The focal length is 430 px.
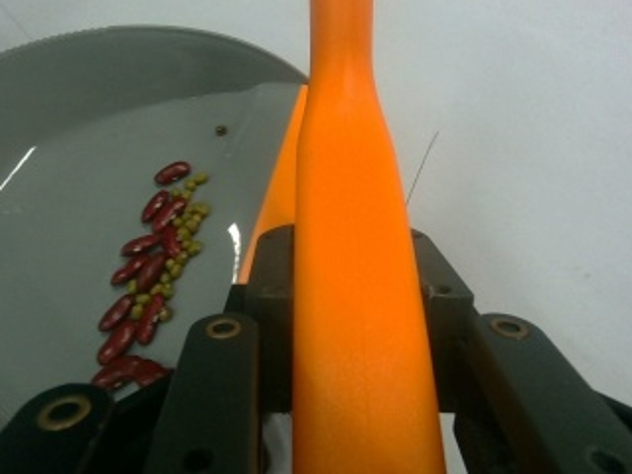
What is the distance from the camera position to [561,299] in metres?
0.146

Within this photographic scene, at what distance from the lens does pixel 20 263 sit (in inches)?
6.33

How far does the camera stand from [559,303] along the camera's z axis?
145 millimetres

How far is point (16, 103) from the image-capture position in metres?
0.177

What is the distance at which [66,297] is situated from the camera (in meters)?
0.153

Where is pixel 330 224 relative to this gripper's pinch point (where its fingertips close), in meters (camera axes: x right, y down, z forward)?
(-0.002, -0.009, -0.029)

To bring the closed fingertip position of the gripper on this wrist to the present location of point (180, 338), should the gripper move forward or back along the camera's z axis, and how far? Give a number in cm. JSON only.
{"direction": "forward", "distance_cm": 3.1}

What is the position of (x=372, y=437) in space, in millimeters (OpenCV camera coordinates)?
(8, 29, 63)

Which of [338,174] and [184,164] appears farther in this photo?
[184,164]

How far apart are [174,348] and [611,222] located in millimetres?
162

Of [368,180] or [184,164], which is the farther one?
[184,164]

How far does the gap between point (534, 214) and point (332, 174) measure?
0.107 m

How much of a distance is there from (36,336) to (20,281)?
0.99 inches

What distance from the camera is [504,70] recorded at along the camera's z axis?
0.201 m

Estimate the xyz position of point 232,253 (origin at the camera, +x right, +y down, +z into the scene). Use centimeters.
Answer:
(-3.1, 0.6, 15.9)

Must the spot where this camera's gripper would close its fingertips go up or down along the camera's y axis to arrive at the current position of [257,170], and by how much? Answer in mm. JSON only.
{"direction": "up", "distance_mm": 34}

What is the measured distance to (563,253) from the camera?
0.506 ft

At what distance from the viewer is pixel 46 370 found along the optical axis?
140 mm

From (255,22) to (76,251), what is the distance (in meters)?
0.149

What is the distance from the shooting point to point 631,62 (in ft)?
0.656

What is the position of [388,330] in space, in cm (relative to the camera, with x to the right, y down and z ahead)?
(1.2, 1.6, 7.2)

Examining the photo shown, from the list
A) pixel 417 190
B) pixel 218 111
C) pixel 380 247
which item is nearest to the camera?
pixel 380 247

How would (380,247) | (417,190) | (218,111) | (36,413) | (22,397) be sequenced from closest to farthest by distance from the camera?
(36,413) < (380,247) < (22,397) < (417,190) < (218,111)

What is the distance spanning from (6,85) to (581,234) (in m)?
0.232

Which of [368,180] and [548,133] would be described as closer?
[368,180]

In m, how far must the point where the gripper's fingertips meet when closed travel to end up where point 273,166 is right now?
0.077

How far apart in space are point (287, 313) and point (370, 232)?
0.072 feet
